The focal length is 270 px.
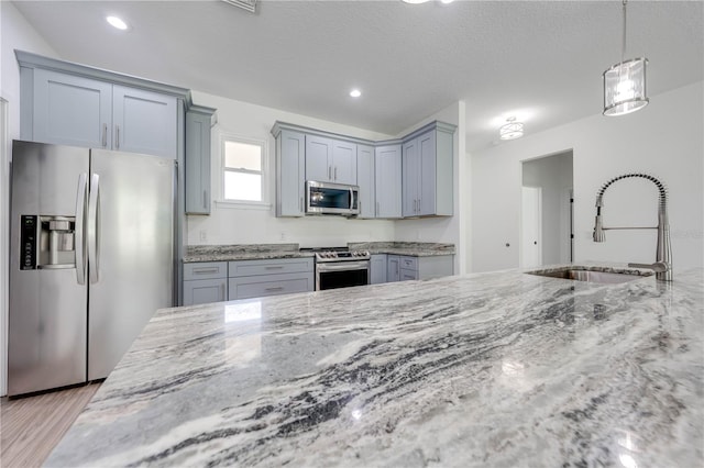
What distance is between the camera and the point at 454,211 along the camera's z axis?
3336mm

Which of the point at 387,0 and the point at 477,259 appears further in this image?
the point at 477,259

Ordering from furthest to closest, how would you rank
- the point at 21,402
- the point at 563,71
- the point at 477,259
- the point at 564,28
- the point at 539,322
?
the point at 477,259 > the point at 563,71 > the point at 564,28 > the point at 21,402 > the point at 539,322

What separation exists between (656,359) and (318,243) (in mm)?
3354

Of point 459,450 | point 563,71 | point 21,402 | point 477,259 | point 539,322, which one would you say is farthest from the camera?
point 477,259

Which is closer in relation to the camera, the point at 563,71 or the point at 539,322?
the point at 539,322

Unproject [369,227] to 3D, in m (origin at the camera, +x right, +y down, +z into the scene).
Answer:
(0.26, -0.09, 4.12)

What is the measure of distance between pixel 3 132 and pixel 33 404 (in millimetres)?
1783

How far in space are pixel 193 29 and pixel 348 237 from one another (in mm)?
2724

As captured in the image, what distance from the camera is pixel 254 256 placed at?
8.71 feet

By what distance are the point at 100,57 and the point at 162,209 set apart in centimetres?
165

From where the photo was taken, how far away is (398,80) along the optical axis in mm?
2816

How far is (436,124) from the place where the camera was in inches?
126

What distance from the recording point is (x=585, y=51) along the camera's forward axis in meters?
2.37

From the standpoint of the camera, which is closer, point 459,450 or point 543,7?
point 459,450

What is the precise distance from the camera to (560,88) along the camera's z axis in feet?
9.78

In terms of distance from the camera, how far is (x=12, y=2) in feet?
6.04

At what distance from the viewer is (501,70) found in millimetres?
2658

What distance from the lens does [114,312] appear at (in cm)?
195

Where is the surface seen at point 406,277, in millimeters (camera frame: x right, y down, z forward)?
(634, 506, 3166)

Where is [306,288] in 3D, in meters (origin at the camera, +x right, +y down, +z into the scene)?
(-0.48, 0.58, 2.88)

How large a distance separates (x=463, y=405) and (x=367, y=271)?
294cm

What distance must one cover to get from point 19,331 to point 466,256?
18.3ft
